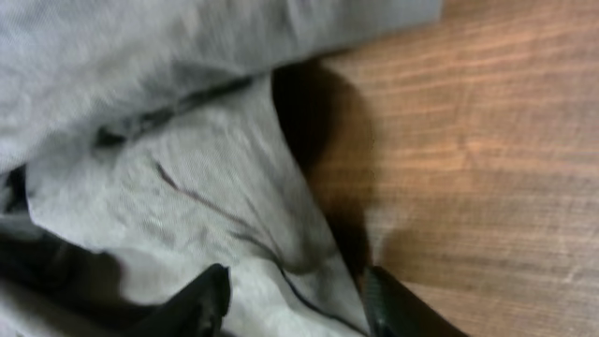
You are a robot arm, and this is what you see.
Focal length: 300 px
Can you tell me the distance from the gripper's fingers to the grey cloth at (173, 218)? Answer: 4.8 centimetres
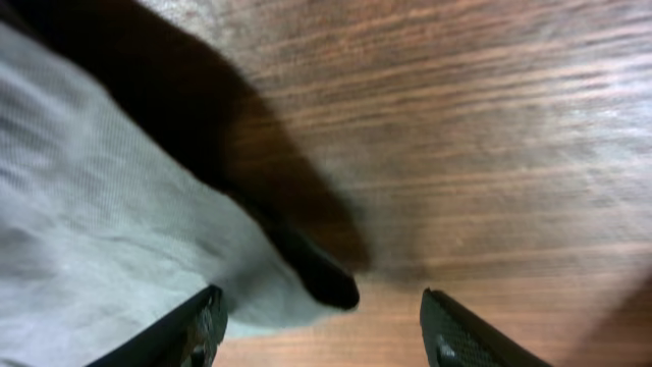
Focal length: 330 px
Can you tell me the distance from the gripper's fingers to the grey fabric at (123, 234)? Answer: 5.8 centimetres
